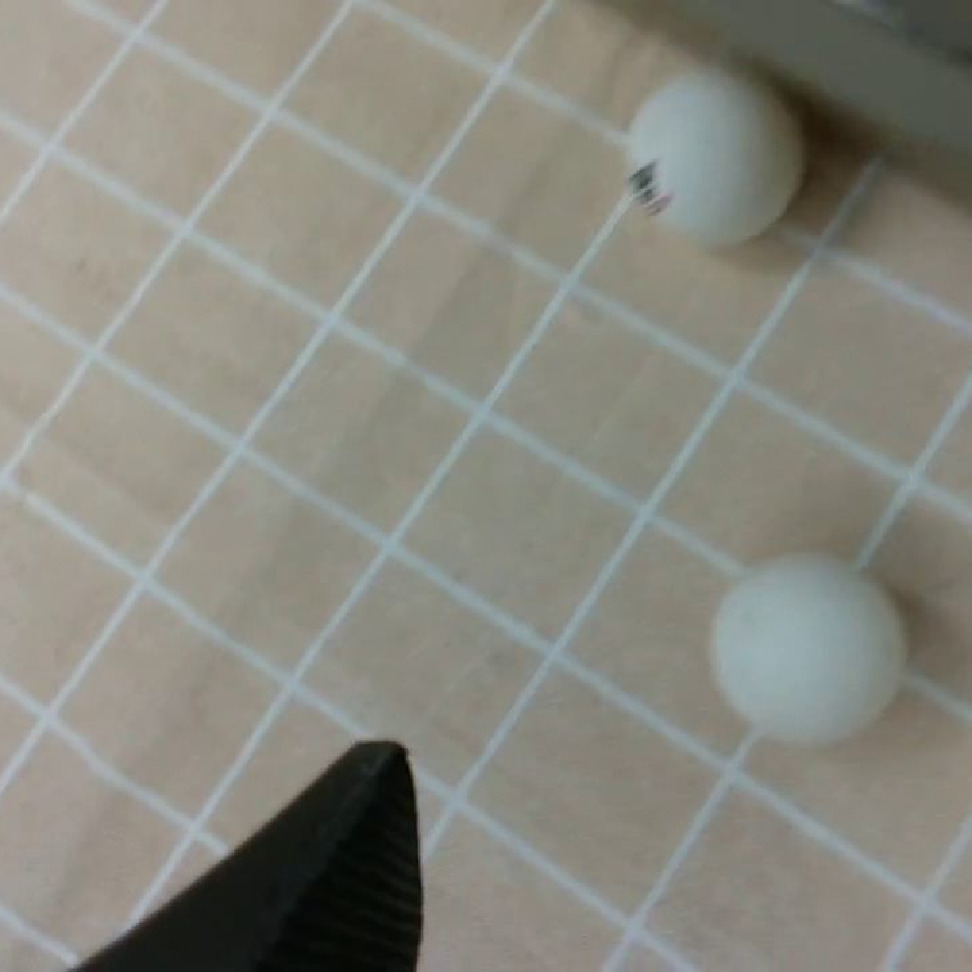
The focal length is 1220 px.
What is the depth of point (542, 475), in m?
0.29
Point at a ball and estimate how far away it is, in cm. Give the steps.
Location: (809, 643)
Edge pixels: (741, 582), (876, 717)
Span in pixels = sqrt((876 - 741)**2 + (717 - 582)**2) = 191 px
Physical span ~ 3.8 cm
Distance = focal length * physical span / span in pixels = 1220 * 3.8 / 191 = 24.3 cm
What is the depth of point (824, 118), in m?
0.29
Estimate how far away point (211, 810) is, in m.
0.28
